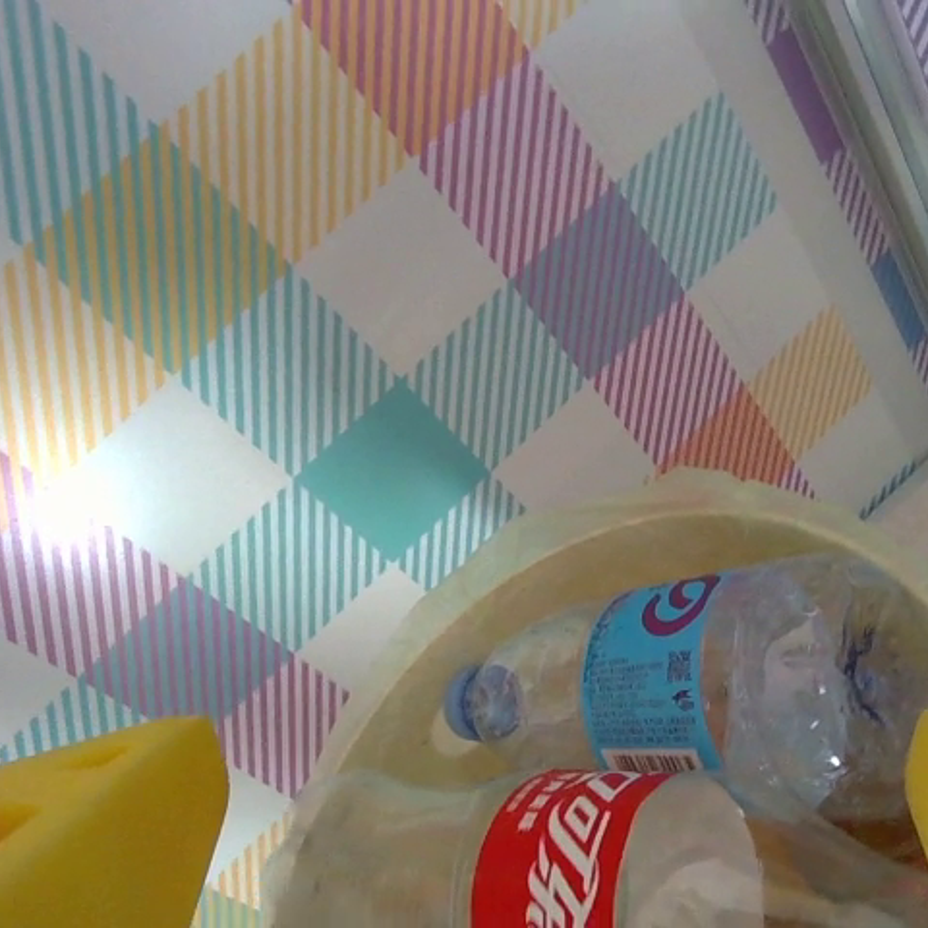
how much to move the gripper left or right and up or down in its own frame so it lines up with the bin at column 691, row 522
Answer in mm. Right: 52 mm, down: 79 mm.
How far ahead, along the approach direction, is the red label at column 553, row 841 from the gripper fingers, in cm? 6.3 cm.
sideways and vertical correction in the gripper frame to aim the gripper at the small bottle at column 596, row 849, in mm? Right: 9 mm, down: 92 mm.
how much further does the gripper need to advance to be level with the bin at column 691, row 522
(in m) 0.190 m.
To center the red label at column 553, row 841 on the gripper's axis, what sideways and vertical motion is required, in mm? Left: 1 mm, down: 99 mm.
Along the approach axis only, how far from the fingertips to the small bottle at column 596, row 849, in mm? 56 mm.
